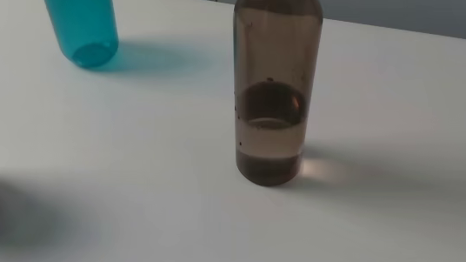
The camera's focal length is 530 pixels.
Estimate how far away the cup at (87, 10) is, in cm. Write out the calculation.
Physical span ≈ 6.4 cm
Edges: (52, 22), (112, 3)
Span in pixels = √((112 − 52)² + (22 − 3)²) = 63 px
Depth = focal length × physical span ÷ span in pixels = 530 × 6.4 ÷ 63 = 53.8 cm
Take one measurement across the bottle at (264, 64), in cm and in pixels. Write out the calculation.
Physical span ≈ 5.8 cm
Edges: (235, 64), (315, 64)
Span in pixels = 315 − 235 = 80 px
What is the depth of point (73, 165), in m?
0.483
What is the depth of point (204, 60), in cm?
60.1
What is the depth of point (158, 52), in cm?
60.7
